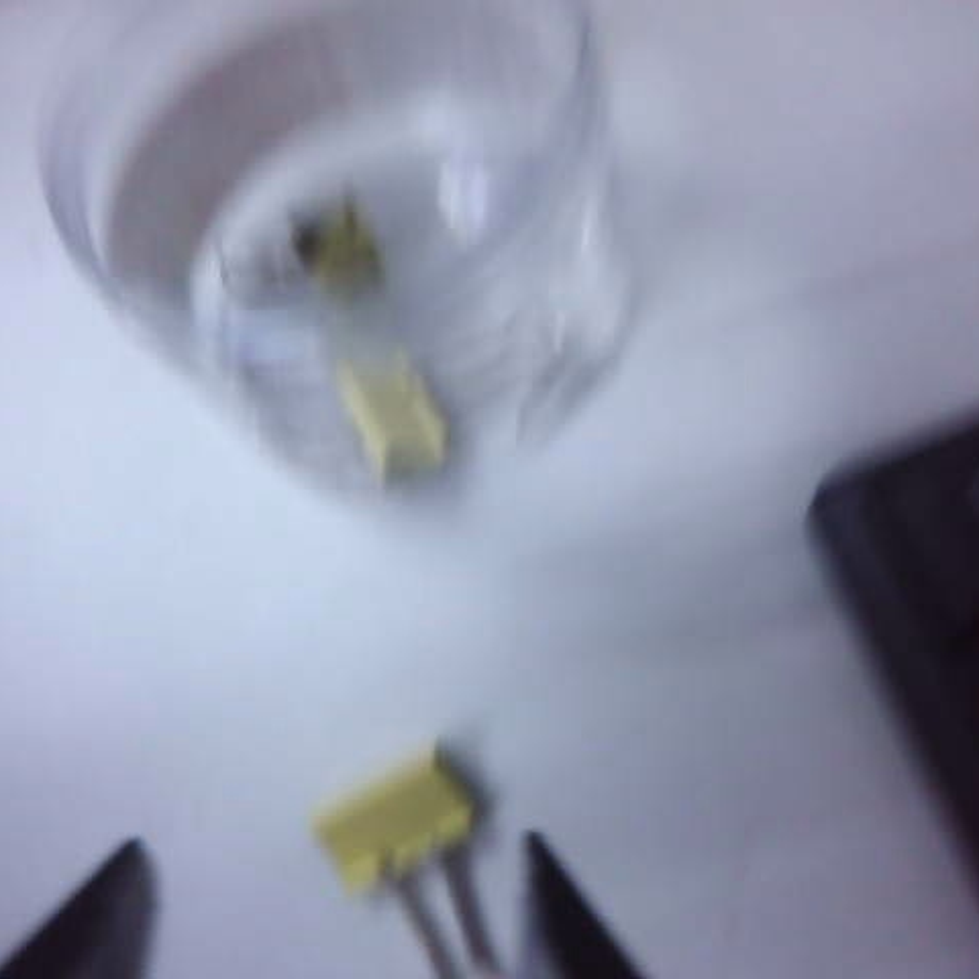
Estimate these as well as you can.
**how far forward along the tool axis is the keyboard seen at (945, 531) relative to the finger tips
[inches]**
around 2.4 inches

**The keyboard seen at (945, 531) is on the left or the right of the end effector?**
right

